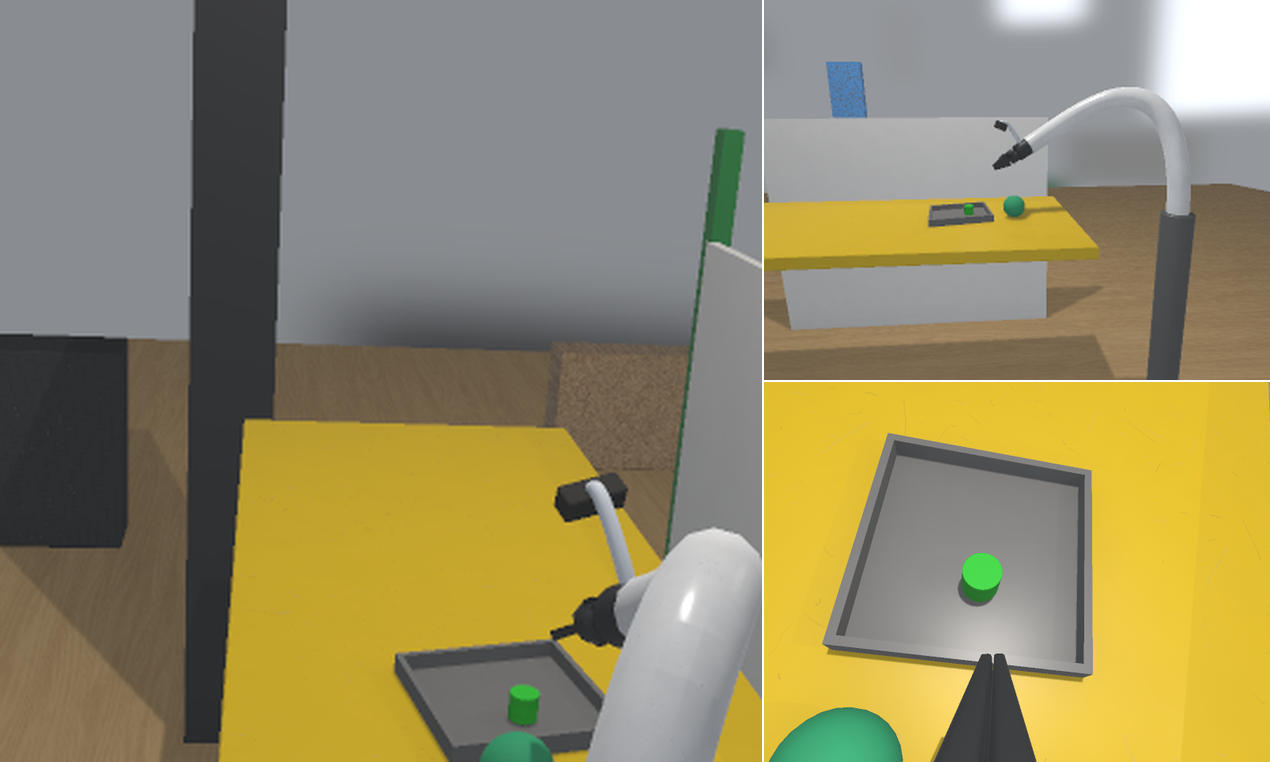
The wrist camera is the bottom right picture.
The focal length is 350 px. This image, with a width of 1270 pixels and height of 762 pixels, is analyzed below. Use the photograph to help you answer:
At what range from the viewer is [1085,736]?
24.7cm

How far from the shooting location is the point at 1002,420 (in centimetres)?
35.1

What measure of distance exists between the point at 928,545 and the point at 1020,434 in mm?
153

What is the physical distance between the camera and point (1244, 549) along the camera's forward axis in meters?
0.337

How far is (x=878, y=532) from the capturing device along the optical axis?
10.95 inches

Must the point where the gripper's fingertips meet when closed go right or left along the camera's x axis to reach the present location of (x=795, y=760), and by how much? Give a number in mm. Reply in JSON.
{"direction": "left", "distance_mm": 96}

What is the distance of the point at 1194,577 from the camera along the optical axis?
31.5 cm

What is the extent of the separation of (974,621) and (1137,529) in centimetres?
17.5

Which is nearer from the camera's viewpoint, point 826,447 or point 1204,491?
point 826,447

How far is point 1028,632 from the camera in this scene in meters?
0.267

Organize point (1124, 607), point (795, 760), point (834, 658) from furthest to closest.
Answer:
point (1124, 607)
point (834, 658)
point (795, 760)

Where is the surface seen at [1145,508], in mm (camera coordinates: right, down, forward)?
(124, -62, 337)

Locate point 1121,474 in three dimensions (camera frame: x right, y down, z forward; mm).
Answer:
(105, -98, 349)

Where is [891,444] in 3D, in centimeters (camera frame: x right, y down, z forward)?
(-10.5, -10.7, 29.3)

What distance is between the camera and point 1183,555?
1.058ft

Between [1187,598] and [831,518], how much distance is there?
0.307m

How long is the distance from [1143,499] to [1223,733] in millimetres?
211

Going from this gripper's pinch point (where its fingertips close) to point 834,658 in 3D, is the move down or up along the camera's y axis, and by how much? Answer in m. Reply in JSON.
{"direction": "down", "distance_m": 0.028}

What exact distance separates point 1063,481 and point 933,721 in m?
0.229

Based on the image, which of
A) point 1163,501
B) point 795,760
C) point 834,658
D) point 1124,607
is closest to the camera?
point 795,760

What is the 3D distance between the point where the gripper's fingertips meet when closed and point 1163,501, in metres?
0.296

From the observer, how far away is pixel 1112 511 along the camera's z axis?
329 millimetres

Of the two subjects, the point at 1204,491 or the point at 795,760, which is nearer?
the point at 795,760

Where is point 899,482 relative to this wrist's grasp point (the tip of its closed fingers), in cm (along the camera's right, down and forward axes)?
(-9.4, -10.8, 18.7)

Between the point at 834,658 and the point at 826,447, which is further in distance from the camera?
the point at 826,447

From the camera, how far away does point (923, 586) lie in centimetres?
26.7

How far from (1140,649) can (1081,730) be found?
79 mm
